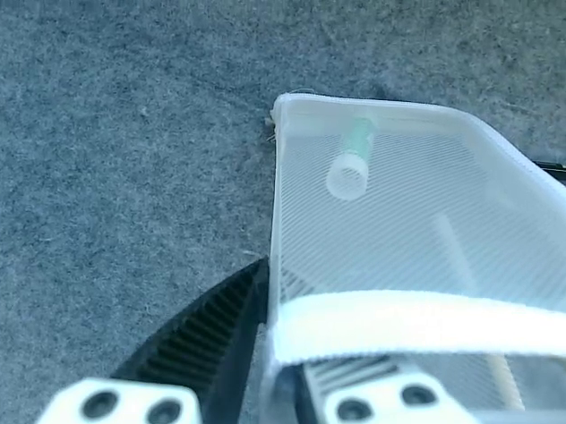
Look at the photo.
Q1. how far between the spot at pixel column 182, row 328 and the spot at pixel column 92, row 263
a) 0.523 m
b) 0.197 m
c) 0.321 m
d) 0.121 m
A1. b)

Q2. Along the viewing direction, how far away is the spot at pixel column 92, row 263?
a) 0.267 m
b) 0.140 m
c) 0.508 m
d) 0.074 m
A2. a)

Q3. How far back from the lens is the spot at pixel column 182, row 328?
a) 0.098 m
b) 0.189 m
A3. a)

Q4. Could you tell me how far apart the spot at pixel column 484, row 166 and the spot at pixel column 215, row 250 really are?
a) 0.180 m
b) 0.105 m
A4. a)

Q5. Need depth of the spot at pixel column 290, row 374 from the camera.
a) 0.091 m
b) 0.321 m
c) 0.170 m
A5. a)

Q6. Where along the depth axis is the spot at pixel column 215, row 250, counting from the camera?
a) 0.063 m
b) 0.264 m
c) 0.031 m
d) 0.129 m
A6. b)

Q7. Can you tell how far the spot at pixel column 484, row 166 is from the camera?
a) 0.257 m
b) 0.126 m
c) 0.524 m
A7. a)

